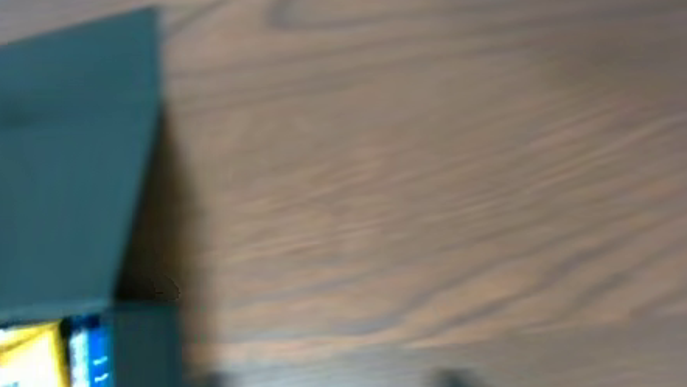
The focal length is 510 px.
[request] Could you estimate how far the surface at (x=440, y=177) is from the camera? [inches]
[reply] about 13.8 in
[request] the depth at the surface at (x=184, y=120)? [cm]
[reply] about 39.4 cm
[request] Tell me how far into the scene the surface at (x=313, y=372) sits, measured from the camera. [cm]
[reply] about 33.9 cm
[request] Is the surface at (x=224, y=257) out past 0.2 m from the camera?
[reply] yep
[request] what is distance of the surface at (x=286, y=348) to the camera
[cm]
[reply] about 34.5 cm
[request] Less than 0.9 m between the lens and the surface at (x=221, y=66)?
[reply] yep
